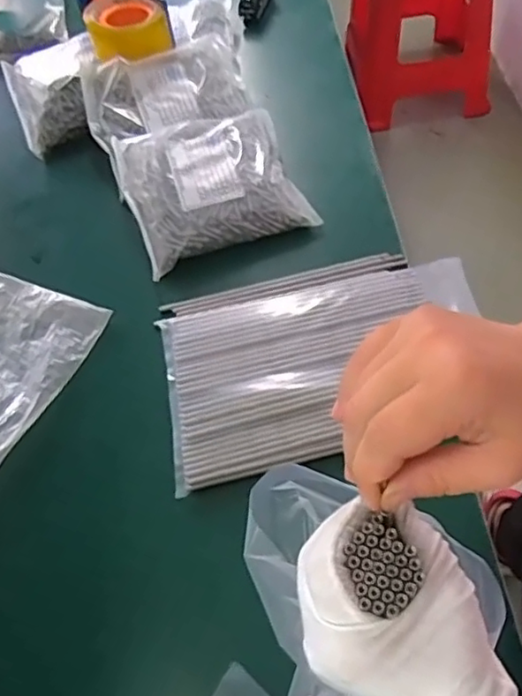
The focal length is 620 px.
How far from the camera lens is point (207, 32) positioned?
0.82 metres

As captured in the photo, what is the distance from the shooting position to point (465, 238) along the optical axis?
1.85 meters

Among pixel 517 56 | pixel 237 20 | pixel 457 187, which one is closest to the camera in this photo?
pixel 237 20

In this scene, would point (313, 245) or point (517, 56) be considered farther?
point (517, 56)

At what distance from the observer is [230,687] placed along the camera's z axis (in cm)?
45.7

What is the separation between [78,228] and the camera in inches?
29.23

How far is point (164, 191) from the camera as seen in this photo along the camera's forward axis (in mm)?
690

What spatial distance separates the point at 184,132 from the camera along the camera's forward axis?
2.362 ft

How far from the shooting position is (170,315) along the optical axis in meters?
0.66

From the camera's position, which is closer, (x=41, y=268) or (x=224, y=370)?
(x=224, y=370)

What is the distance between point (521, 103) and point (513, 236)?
0.39 meters

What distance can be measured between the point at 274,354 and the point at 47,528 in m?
0.31

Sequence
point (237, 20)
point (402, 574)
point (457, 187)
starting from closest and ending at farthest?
point (402, 574)
point (237, 20)
point (457, 187)

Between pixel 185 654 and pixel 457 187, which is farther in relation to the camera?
pixel 457 187

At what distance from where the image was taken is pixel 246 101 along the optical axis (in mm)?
792

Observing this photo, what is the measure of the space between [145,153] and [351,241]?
25.7 cm

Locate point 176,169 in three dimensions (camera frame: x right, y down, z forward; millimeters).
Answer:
(-90, -196, 696)

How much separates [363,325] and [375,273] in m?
0.07

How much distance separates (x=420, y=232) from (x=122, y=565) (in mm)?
1412

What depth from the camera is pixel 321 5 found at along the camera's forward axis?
2.947ft

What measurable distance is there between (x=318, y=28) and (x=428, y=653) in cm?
84.9

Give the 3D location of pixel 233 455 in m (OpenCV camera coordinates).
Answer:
(-0.022, 0.097, 0.565)

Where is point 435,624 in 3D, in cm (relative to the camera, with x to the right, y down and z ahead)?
(7.7, 12.1, 26.6)
